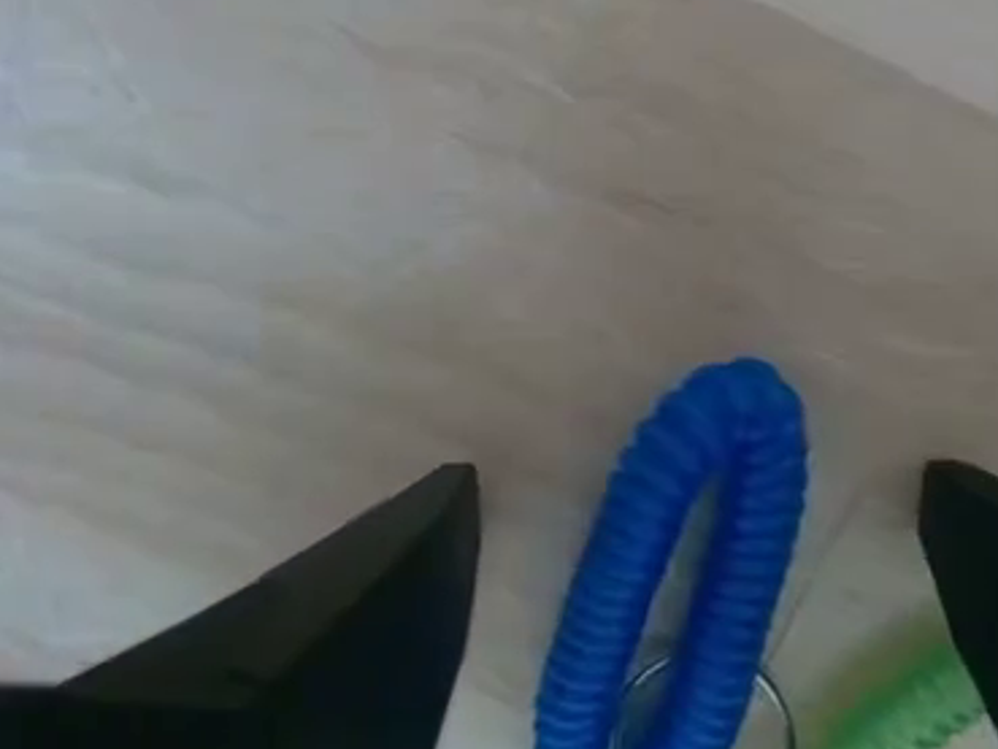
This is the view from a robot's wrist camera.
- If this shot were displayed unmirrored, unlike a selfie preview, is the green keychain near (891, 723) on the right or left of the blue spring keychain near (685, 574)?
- Right
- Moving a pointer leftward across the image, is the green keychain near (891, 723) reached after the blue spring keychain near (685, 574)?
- No
